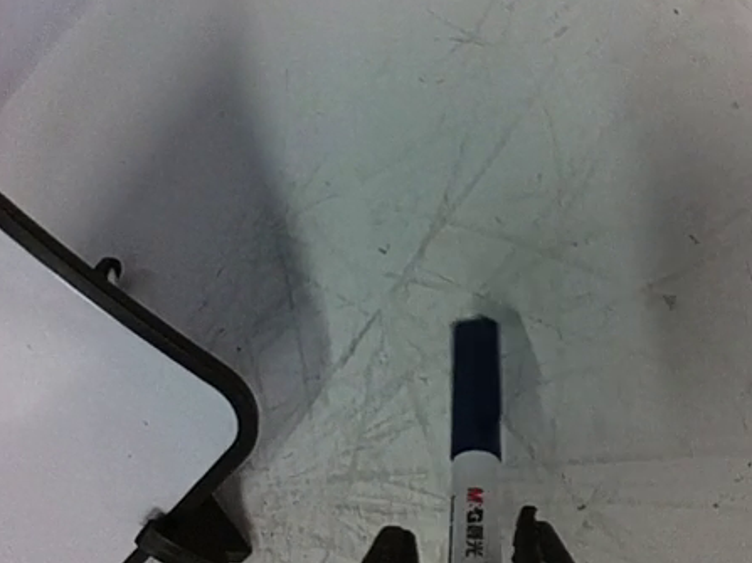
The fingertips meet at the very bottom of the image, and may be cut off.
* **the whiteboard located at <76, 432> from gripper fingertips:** 12.2 cm
